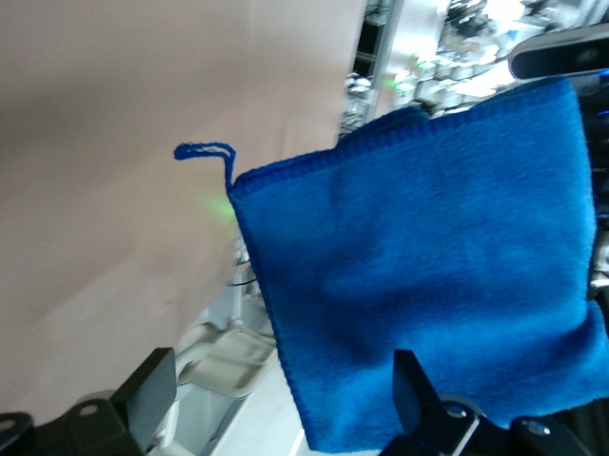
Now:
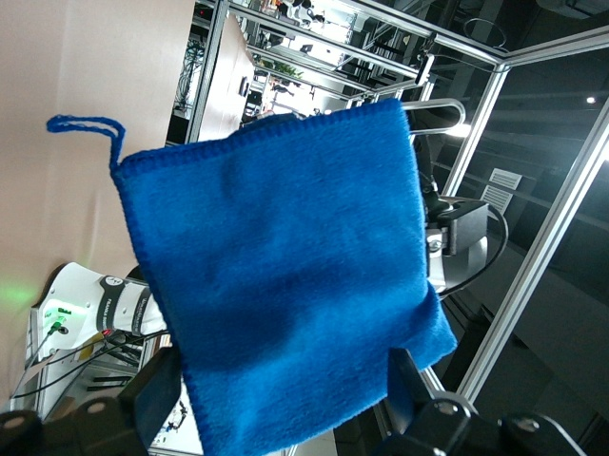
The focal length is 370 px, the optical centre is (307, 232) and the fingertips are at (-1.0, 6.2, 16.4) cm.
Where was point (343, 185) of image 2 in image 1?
[468, 199]
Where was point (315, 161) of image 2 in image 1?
[432, 173]
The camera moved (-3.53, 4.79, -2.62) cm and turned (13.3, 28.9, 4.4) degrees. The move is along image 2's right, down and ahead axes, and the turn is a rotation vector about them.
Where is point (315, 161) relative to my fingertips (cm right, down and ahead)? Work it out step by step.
In image 1: (432, 173)
Lens distortion: small
Corrected for the turn = (432, 173) rotated by (-13.3, -28.9, -4.4) degrees = (238, 260)
Parallax in y = 260 - 161 = 99 px
Pixels from centre = 260 - 232 = 28 px
Depth = (focal length * move down - pixels from centre * move ahead) / parallax = (370 * 4.79 - 28 * (-2.62)) / 99 = (1772.3 - (-73.36)) / 99 = 1845.66 / 99 = 18.6 cm
Right of the camera = (x - centre x) * depth / focal length = (315 - 307) * 18.6 / 370 = 0.4 cm
Down from the camera = (y - centre y) * depth / focal length = (161 - 232) * 18.6 / 370 = -3.6 cm
Offset = (right, down, depth) - fingertips = (0.4, -3.6, 18.6) - (-1.0, 6.2, 16.4) = (1.4, -9.8, 2.2) cm
Between the fingers? no
